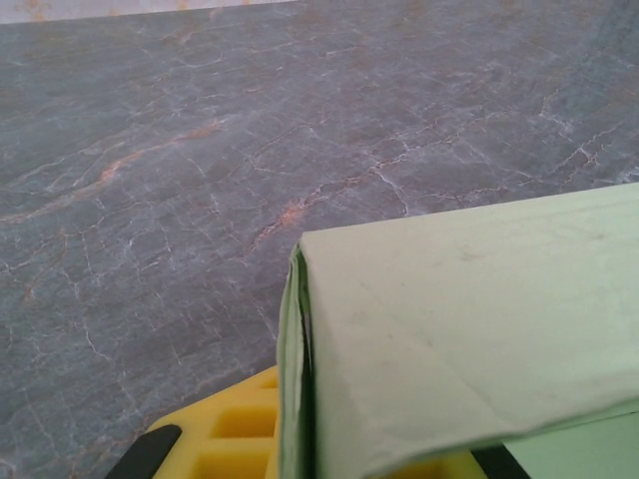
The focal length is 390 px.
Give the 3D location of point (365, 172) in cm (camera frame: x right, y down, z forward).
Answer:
(3.0, -4.1, 23.4)

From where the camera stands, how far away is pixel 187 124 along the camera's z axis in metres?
0.265

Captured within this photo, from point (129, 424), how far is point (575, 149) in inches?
11.46

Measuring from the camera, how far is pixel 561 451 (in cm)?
12.8

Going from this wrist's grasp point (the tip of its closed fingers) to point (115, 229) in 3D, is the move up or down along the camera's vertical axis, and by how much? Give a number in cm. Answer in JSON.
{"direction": "up", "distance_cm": 4.0}

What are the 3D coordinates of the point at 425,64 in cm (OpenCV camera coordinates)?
(9.6, -15.2, 33.8)

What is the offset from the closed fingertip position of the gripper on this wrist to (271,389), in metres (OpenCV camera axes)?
(-0.010, -0.005, -0.016)

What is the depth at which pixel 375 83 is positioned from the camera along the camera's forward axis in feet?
1.025

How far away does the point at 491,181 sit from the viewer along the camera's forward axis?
0.756 ft

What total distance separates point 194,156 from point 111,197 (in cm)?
5.4

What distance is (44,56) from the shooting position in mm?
336

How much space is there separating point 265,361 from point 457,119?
0.219m

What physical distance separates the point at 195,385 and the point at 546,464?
0.122 metres

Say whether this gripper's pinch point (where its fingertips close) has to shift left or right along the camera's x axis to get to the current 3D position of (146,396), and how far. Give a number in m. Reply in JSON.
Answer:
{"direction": "left", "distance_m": 0.062}

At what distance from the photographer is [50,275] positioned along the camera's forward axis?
17.8 centimetres

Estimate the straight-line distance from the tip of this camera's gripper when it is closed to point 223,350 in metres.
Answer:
0.072

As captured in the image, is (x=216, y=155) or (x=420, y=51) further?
(x=420, y=51)

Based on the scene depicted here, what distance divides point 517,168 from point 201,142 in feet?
0.652

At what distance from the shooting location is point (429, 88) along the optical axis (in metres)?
0.307

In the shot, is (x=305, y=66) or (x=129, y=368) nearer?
(x=129, y=368)

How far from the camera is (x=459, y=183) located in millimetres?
229

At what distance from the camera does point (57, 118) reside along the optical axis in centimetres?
26.8

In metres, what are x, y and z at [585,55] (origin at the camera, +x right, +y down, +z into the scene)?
(0.250, -0.171, 0.359)

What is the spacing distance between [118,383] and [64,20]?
41.6cm

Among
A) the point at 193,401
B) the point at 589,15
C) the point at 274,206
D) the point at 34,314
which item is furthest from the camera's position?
the point at 589,15

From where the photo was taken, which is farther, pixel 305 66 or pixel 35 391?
pixel 305 66

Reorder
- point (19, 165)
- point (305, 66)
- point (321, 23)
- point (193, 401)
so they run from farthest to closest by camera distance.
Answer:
point (321, 23)
point (305, 66)
point (19, 165)
point (193, 401)
